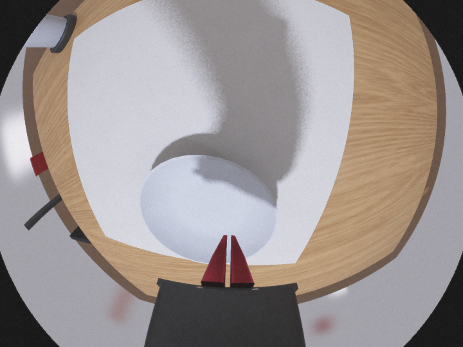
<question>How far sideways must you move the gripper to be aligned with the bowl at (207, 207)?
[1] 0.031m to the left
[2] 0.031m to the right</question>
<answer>[1] 0.031m to the left</answer>
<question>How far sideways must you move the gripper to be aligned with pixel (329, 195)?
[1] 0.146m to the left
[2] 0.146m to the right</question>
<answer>[2] 0.146m to the right</answer>
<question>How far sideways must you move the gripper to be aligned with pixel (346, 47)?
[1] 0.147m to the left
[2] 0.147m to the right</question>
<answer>[2] 0.147m to the right</answer>
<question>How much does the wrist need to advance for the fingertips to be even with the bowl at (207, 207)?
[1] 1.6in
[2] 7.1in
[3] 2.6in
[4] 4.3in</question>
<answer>[3] 2.6in</answer>
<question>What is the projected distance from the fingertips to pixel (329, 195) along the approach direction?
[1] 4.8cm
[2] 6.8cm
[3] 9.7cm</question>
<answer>[2] 6.8cm</answer>
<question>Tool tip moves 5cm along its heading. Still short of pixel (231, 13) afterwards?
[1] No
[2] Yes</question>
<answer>[2] Yes</answer>
